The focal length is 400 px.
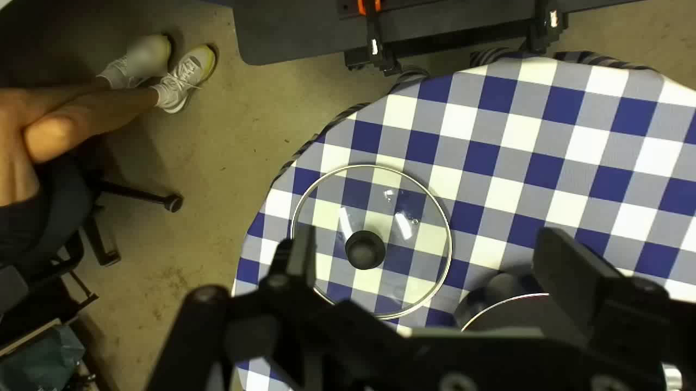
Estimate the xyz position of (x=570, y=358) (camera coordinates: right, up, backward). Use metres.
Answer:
(0.049, -0.036, -0.089)

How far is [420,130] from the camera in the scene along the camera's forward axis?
0.558 meters

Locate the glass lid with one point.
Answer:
[375, 222]

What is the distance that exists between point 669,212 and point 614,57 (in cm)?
87.4

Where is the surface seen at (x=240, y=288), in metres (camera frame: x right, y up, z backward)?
(-0.192, -0.161, -0.703)

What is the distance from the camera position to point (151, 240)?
70.70 inches

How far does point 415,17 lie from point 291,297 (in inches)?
24.37

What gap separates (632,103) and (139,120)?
1.677 meters

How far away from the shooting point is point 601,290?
12.3 cm

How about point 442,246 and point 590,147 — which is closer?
point 590,147

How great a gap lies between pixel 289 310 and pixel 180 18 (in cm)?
163.9

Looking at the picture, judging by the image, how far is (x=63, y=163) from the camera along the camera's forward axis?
1272 mm

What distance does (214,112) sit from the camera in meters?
1.532

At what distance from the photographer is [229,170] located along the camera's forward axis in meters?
1.591

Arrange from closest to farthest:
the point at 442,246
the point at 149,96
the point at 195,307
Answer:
the point at 195,307 → the point at 442,246 → the point at 149,96

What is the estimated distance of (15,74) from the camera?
1.706 metres

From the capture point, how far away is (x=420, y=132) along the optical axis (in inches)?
22.00

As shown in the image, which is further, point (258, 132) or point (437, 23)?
point (258, 132)
